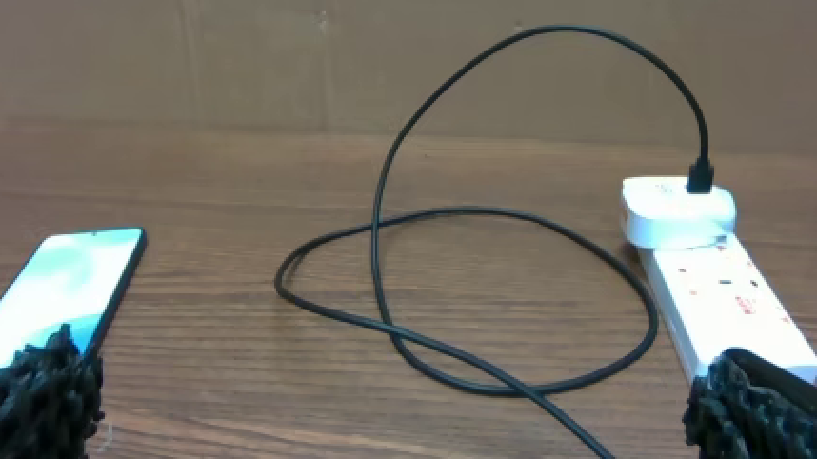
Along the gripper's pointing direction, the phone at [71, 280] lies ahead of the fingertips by 26.5 centimetres.
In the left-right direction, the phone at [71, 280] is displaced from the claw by 23.0 centimetres left.
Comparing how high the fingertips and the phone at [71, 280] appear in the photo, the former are lower.
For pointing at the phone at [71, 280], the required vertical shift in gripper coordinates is down.
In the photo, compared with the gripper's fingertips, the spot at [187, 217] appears higher.
